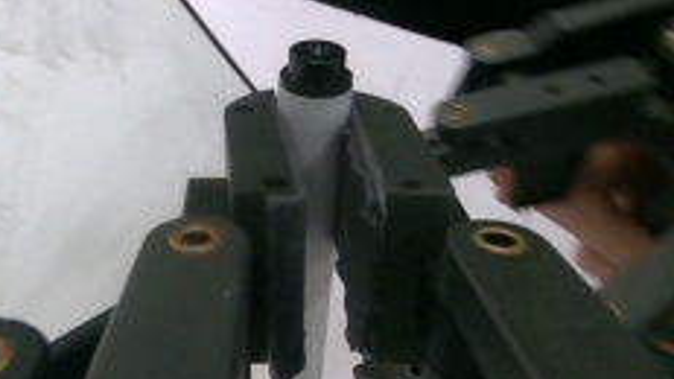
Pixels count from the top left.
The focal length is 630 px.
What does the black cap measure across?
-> 1.0 cm.
